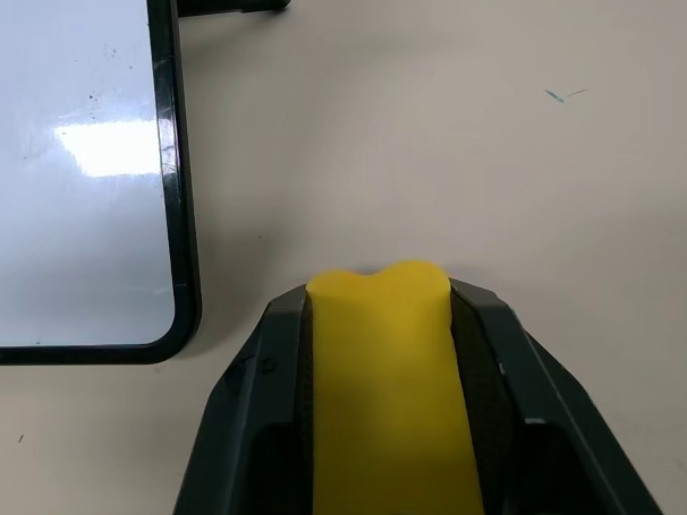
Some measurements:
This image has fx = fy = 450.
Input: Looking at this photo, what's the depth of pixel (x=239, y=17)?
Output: about 0.142 m
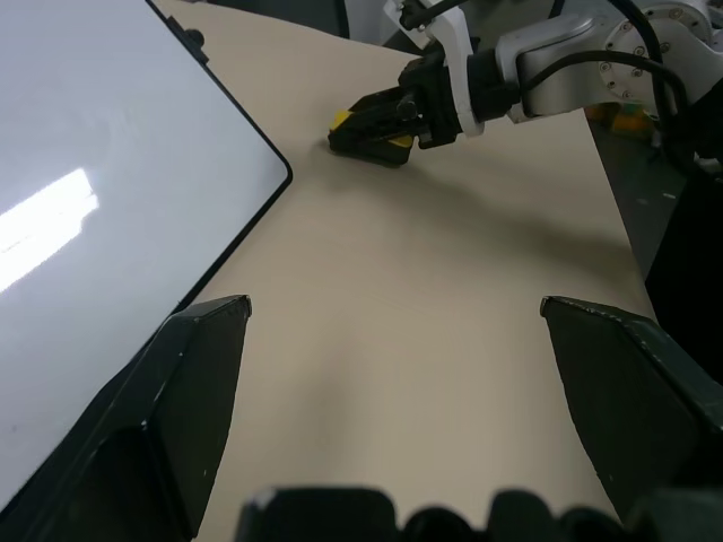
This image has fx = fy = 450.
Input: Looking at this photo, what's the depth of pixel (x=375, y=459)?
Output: about 0.187 m
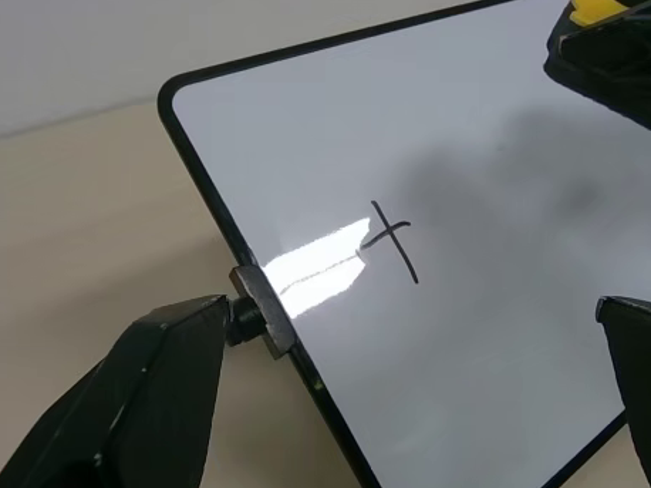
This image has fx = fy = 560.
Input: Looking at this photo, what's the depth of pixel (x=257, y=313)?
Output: about 0.183 m
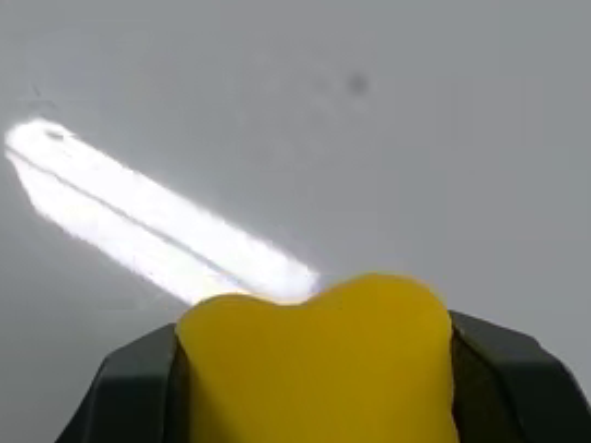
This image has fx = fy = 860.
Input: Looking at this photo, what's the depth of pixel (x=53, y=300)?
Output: about 0.126 m
